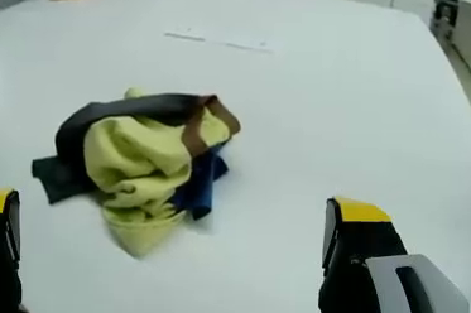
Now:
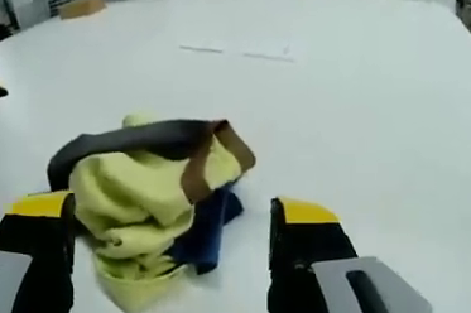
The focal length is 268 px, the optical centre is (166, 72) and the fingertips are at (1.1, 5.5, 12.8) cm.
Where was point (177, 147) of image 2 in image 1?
[173, 115]
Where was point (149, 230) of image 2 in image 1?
[155, 180]
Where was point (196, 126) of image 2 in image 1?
[189, 99]
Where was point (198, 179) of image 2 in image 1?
[195, 139]
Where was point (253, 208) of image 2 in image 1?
[237, 170]
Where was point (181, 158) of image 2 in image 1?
[177, 124]
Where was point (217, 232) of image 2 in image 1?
[209, 186]
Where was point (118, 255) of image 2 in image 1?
[127, 204]
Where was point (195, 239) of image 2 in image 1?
[191, 189]
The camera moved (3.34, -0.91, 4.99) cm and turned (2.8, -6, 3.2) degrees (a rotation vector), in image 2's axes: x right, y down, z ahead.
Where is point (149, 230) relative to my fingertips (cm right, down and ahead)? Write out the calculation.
Match in image 1: (155, 180)
Lens distortion: large, but it has little effect on this depth
With the camera's turn undone = (155, 180) rotated by (-2.8, 6, -3.2) degrees = (190, 195)
Disparity in x = 190 - 149 = 41 px
Pixels from centre = 190 - 166 = 24 px
Depth = (focal length * move right - pixels from centre * move ahead) / disparity = (268 * 3.34 - 24 * 4.99) / 41 = (895.12 - 119.76) / 41 = 775.36 / 41 = 18.9 cm
Right of the camera ~ -1.4 cm
Down from the camera ~ 12.8 cm
Offset = (right, down, depth) - fingertips = (-1.4, 12.8, 18.9) - (1.1, 5.5, 12.8) = (-2.5, 7.3, 6.1) cm
Between the fingers? no
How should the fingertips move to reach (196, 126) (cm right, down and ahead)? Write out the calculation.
Match in image 1: (189, 99)
Lens distortion: small
With the camera's turn undone = (189, 99) rotated by (-2.8, 6, -3.2) degrees = (220, 111)
Disparity in x = 220 - 196 = 24 px
Pixels from centre = 220 - 166 = 54 px
Depth = (focal length * move right - pixels from centre * move ahead) / disparity = (268 * 3.34 - 54 * 4.99) / 24 = (895.12 - 269.46) / 24 = 625.66 / 24 = 26.1 cm
Right of the camera ~ 3.0 cm
Down from the camera ~ 5.4 cm
Offset = (right, down, depth) - fingertips = (3.0, 5.4, 26.1) - (1.1, 5.5, 12.8) = (1.9, -0.1, 13.3) cm
Between the fingers? no
